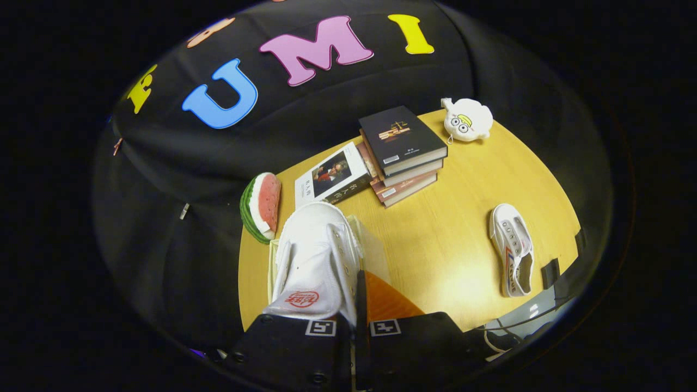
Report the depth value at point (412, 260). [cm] 37
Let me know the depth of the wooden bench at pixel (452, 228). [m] 0.37
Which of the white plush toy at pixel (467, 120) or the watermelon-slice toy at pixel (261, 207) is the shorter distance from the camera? white plush toy
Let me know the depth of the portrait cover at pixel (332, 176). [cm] 51
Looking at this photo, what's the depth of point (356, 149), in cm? 52
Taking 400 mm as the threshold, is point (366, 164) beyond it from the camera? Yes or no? yes
